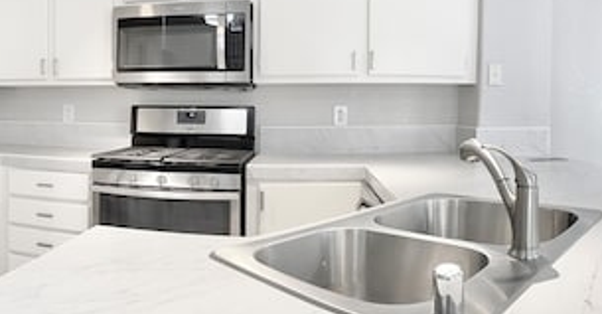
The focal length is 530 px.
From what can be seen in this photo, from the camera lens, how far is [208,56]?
2.80 meters

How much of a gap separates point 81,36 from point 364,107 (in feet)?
5.69

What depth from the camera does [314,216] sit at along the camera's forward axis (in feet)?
8.62

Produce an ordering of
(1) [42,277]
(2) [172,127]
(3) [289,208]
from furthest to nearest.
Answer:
(2) [172,127] > (3) [289,208] > (1) [42,277]

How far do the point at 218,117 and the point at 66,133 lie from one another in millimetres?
1088

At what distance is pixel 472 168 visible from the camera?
2.58 metres

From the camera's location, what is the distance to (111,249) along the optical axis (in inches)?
40.0

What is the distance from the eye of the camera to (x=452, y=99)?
3388 millimetres

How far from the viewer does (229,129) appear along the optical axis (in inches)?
124

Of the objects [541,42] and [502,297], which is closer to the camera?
[502,297]

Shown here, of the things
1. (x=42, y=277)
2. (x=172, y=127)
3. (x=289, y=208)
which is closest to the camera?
(x=42, y=277)

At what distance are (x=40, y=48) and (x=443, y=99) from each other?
8.01 feet

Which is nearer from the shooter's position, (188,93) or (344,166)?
(344,166)

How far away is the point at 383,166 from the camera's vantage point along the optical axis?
261 cm

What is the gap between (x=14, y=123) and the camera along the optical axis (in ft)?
11.0

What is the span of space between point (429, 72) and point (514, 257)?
202 centimetres

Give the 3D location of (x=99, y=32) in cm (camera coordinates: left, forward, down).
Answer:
(118, 294, -74)

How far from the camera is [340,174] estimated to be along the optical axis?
105 inches

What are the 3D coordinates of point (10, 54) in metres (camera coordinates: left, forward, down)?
(1.83, 3.05, -0.65)

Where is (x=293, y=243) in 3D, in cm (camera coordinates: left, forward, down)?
(3, 115, 18)

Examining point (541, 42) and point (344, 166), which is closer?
point (344, 166)

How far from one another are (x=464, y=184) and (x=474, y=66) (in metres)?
1.29

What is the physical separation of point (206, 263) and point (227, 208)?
1625 mm
